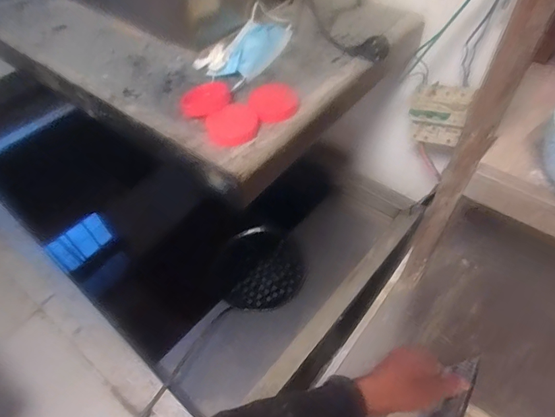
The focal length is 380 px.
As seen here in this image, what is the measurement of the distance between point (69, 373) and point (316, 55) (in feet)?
5.307

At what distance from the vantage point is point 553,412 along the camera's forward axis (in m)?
0.602

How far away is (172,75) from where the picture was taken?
632 millimetres

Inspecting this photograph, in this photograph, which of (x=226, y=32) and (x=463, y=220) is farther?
(x=463, y=220)

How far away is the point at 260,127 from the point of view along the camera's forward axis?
1.687 feet

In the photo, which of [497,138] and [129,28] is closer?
[497,138]

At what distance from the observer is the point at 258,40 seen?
2.095 feet

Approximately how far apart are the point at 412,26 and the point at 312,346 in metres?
0.628

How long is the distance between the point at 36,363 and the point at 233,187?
1.572 metres

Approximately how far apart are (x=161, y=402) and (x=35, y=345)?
3.980 feet

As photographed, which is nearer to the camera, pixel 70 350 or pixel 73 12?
pixel 73 12

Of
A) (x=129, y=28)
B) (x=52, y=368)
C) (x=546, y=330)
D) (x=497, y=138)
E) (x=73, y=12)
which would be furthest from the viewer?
(x=52, y=368)

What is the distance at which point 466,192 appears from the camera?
508 millimetres

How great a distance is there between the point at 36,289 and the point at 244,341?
51.22 inches

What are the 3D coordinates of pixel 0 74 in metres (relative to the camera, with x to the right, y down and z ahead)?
(-1.219, -0.592, 1.691)

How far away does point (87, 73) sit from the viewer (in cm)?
64.0

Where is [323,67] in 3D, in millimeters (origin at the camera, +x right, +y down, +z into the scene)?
(74, -228, 621)

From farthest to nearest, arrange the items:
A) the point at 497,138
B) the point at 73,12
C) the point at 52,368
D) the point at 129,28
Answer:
the point at 52,368 → the point at 73,12 → the point at 129,28 → the point at 497,138

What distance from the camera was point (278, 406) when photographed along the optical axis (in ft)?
1.261

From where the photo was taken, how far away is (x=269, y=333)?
0.775 metres

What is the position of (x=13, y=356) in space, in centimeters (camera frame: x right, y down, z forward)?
(-106.3, 59.6, 154.5)

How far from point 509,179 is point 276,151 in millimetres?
285

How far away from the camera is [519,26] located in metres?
0.349
